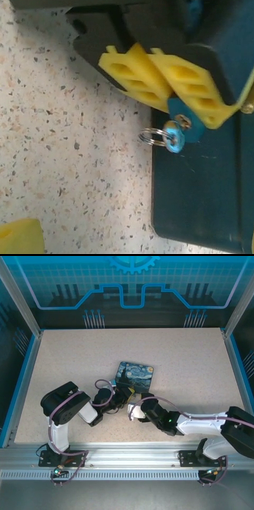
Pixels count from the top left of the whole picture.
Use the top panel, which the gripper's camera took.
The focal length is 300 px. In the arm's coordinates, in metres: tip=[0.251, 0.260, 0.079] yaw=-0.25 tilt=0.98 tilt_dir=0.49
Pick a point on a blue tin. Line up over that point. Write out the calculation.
Blue tin: at (219, 180)
Spot straight below the gripper: (37, 211)
Gap right in the image ~ 0.073 m
Gap up in the image ~ 0.012 m
Image right, in the arm's axes = (cos(yaw), sin(yaw)) = (cos(-0.25), sin(-0.25)) = (0.969, -0.247)
Image up, in the arm's axes = (-sin(yaw), cos(yaw)) = (0.247, 0.969)
Move = gap right * image right + gap up * image up = 0.073 * (0.969, -0.247) + 0.012 * (0.247, 0.969) = (0.074, -0.006) m
Target = tip + move = (0.251, 0.260) + (0.074, -0.006) = (0.325, 0.254) m
Length of the move = sqrt(0.074**2 + (-0.006)**2) = 0.074 m
Already lined up (within 0.02 m)? 0.074 >= 0.02, so no
